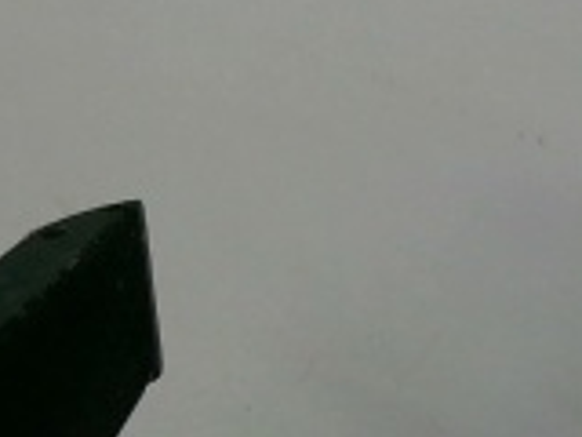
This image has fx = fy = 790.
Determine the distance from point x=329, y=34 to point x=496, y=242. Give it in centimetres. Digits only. 9.4
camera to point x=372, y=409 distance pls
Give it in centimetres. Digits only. 15.1
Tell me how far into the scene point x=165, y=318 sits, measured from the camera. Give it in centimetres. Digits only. 17.6
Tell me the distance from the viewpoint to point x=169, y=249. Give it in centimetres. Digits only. 18.9
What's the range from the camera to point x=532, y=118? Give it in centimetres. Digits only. 19.5
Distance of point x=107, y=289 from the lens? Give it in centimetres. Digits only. 8.5
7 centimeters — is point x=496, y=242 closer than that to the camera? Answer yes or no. no
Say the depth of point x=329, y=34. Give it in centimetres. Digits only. 23.5
